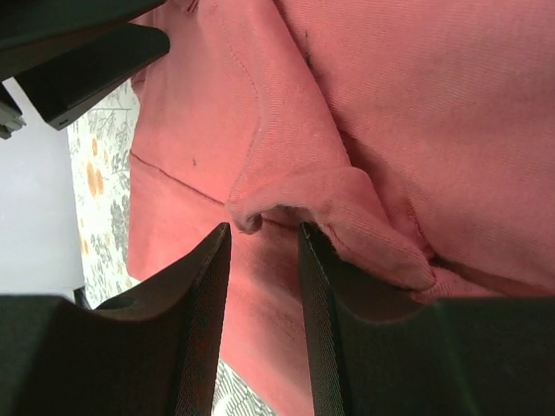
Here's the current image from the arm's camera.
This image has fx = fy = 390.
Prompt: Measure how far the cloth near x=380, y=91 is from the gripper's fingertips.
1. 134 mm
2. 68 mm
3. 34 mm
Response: 2

